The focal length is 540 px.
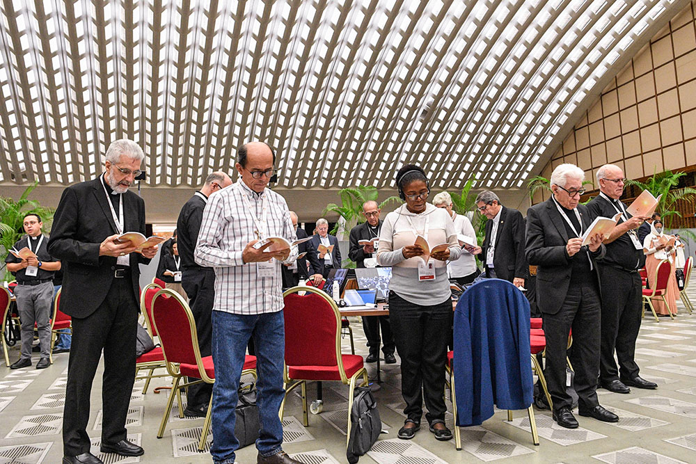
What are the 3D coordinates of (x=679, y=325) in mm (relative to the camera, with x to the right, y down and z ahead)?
(4485, 1261, 7250)

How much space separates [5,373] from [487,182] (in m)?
25.2

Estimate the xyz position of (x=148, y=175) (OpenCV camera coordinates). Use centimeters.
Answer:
(-879, -248, 2362)

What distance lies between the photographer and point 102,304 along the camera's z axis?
2850mm

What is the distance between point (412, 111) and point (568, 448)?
21.3 meters

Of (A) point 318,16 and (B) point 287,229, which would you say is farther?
(A) point 318,16

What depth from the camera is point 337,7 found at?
17.4 m

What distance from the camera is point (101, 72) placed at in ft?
60.0

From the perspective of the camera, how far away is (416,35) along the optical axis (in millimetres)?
19688

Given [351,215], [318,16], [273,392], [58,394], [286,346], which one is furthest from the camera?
[318,16]

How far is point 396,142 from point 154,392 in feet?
70.2

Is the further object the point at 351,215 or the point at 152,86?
the point at 152,86

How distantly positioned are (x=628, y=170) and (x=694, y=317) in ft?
47.0

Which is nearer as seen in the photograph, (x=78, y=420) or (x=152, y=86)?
(x=78, y=420)

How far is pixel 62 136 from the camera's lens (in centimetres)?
2102

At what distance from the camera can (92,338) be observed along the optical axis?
2.83m

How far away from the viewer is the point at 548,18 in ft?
62.4

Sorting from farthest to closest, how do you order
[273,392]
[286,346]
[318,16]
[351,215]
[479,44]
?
[479,44], [318,16], [351,215], [286,346], [273,392]

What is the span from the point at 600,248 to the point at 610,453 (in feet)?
4.22

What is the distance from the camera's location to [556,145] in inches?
1005

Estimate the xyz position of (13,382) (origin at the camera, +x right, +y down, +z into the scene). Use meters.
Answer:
(-3.31, 1.49, 5.31)

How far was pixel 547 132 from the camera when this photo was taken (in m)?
25.0

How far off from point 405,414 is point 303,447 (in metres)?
0.71
